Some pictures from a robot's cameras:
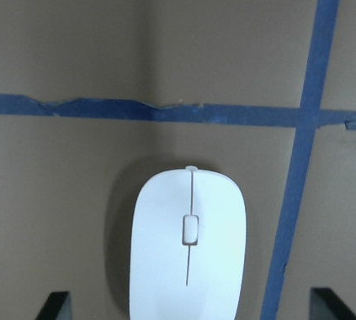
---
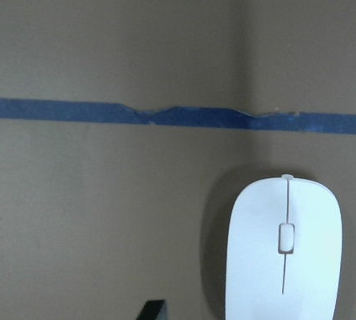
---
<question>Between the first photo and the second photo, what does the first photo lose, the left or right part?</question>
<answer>Left.</answer>
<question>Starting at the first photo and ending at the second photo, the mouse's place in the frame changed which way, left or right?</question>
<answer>Right.</answer>
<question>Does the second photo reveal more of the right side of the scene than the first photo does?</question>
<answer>No.</answer>
